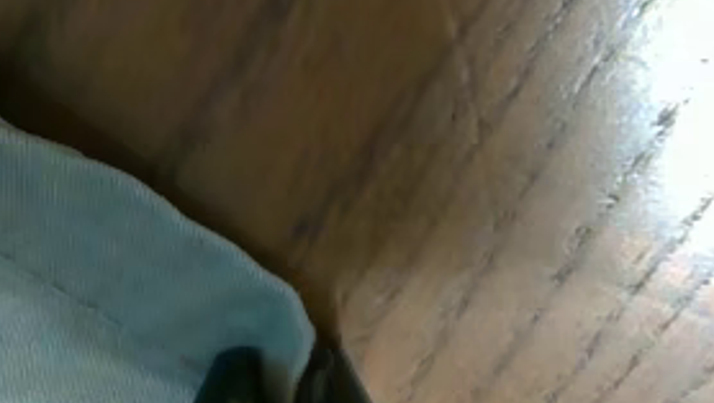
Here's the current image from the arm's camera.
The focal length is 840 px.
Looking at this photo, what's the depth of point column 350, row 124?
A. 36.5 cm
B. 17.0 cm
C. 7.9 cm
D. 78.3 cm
C
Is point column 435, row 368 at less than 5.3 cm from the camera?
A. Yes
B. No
B
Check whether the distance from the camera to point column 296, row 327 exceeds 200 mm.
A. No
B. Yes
A
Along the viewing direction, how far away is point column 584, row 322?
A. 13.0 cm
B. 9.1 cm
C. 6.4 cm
B
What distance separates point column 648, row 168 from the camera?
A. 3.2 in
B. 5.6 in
A
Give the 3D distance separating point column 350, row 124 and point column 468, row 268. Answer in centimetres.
2.0 cm
